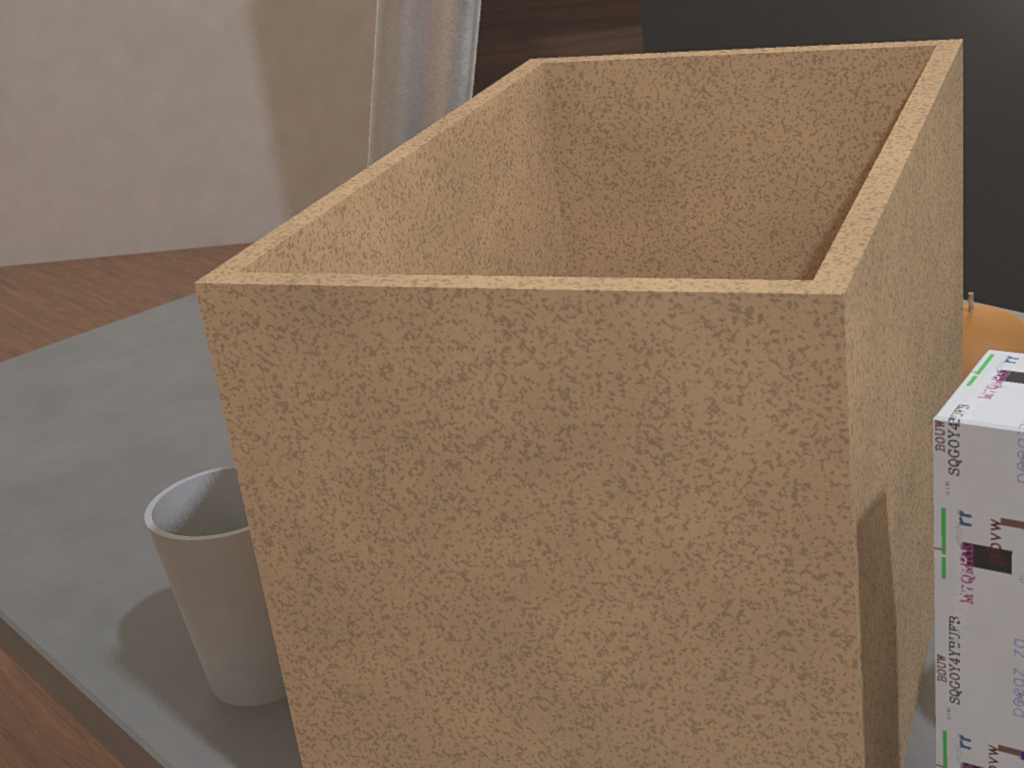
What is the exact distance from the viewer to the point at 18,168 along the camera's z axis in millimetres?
3315

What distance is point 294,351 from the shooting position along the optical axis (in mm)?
453

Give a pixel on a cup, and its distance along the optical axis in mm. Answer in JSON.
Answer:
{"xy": [218, 584], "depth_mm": 593}

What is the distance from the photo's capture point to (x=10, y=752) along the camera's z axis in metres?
1.660

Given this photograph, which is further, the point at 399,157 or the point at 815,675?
the point at 399,157

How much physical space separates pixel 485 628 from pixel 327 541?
0.194ft

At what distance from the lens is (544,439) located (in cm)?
43.3

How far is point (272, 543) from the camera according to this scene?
0.490m

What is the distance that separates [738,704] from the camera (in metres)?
0.448

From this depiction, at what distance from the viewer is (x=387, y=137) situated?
797 millimetres

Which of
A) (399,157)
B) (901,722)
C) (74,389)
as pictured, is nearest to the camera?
(901,722)

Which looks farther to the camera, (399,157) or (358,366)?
(399,157)

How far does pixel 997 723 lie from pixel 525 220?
35.0cm

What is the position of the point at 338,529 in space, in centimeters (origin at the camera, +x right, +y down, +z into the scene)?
(-5.6, 4.7, 47.7)

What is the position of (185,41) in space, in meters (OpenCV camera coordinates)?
(-0.705, -0.739, 3.166)

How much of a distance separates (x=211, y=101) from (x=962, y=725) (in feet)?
9.841

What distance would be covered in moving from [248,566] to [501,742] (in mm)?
152

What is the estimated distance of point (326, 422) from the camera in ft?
1.510
